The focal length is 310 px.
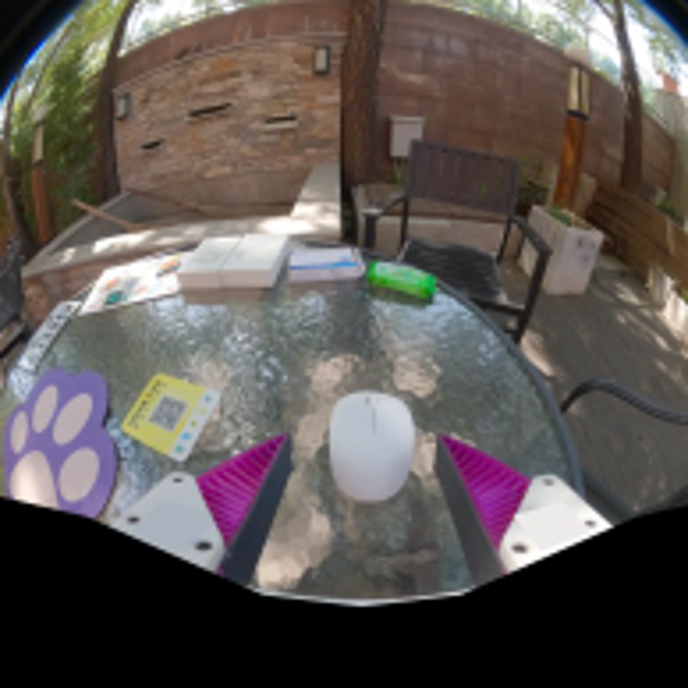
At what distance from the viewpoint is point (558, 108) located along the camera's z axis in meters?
2.089

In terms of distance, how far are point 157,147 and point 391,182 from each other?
258.3 cm

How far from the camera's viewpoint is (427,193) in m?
1.151

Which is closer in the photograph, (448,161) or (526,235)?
(526,235)

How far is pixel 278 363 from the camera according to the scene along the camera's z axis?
0.307 metres

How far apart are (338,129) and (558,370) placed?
2640 mm

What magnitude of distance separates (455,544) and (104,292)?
0.594 meters

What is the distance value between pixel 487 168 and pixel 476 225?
1.078m

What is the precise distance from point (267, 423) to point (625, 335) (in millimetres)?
2324

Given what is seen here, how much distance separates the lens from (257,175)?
8.624 feet

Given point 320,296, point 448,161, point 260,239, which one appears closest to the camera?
point 320,296

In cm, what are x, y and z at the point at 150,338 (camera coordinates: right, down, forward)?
(-24.1, -0.3, 33.1)

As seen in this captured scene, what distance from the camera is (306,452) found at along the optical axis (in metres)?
0.235

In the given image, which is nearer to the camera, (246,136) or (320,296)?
(320,296)

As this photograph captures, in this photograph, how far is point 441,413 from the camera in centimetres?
26.3

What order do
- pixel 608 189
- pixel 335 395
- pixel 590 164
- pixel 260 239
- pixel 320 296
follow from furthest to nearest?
pixel 590 164
pixel 608 189
pixel 260 239
pixel 320 296
pixel 335 395

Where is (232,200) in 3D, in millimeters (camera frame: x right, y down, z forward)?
(-1160, -1438, 2775)

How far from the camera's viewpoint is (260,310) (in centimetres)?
37.2

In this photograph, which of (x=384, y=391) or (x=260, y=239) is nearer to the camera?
(x=384, y=391)

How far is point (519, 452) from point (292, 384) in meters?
0.215

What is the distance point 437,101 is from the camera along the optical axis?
7.552 feet

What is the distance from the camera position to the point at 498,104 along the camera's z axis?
2.237m

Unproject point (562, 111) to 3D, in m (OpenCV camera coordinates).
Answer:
(2.555, -2.724, 2.111)
